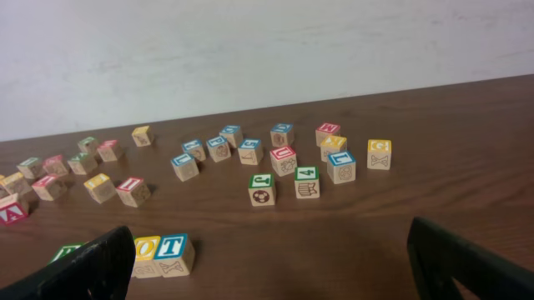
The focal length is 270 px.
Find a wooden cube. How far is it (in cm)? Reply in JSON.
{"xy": [175, 253], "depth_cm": 26.7}
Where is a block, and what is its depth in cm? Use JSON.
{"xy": [262, 188], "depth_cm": 33.8}
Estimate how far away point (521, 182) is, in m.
0.317
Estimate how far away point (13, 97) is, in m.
0.641
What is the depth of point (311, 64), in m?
0.565
